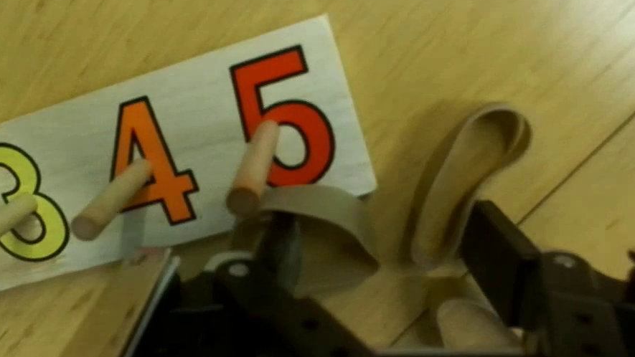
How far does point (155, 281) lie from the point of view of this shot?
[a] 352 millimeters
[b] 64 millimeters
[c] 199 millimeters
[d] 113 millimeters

d

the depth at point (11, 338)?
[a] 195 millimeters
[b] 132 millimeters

a

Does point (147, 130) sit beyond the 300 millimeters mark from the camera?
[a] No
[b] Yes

a

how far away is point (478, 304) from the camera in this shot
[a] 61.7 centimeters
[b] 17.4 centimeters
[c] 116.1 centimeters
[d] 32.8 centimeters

b

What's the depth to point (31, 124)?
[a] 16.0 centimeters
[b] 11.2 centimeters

a

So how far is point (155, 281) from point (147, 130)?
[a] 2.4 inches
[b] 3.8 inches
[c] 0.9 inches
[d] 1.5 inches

a

